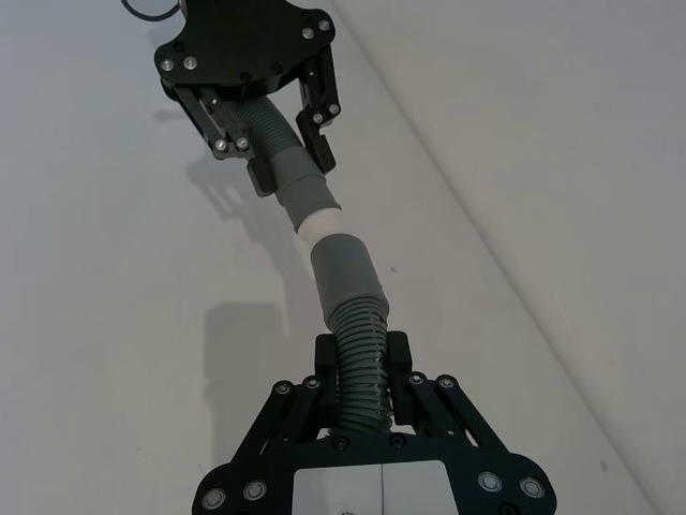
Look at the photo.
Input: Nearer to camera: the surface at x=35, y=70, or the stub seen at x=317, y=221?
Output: The stub seen at x=317, y=221.
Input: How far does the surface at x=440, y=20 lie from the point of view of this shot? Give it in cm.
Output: About 50.7 cm.
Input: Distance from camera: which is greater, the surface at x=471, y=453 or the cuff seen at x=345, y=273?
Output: The cuff seen at x=345, y=273.
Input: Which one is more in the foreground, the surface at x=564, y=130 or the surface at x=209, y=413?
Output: The surface at x=209, y=413.
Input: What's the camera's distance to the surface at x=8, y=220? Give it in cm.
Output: About 26.1 cm.
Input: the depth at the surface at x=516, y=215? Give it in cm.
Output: About 47.8 cm.
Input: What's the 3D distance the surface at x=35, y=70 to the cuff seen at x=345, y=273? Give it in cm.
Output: About 32.0 cm.
